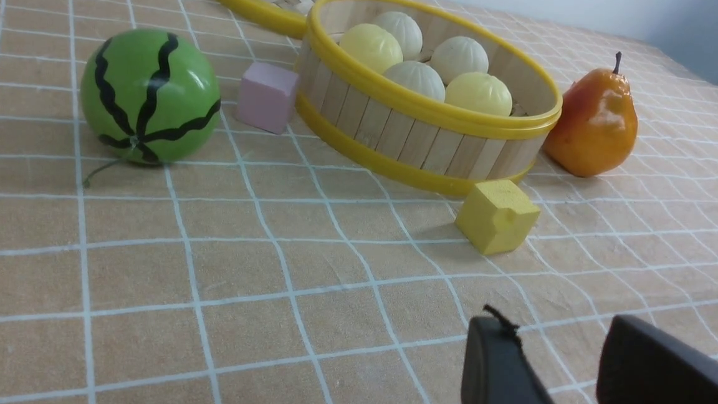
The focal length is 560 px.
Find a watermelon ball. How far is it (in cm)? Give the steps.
Pixel: (150, 93)
Edge pixels: (150, 28), (150, 163)
Apparent size = 163 − 28 = 135 px
Real size ≈ 7.1 cm
Distance = focal length × real size / apparent size = 560 × 7.1 / 135 = 29.5 cm
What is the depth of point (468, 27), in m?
0.537
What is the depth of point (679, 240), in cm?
46.6
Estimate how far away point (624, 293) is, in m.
0.382
